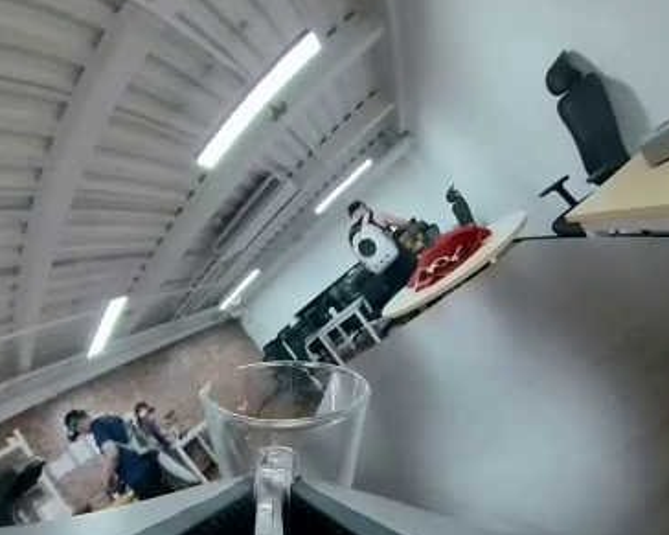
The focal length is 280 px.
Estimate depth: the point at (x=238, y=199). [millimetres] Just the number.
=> 4248
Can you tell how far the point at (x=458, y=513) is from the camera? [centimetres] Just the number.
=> 21.0
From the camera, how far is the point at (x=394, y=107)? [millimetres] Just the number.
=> 4607
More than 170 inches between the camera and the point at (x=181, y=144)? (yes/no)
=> no
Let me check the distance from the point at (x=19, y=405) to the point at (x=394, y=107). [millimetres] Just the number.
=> 7233
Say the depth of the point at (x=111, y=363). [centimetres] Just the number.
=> 350.4
